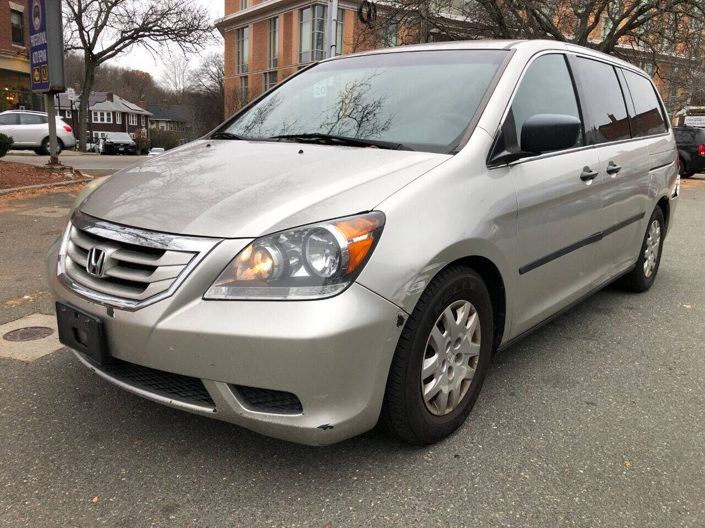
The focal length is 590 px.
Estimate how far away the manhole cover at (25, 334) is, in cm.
352.3
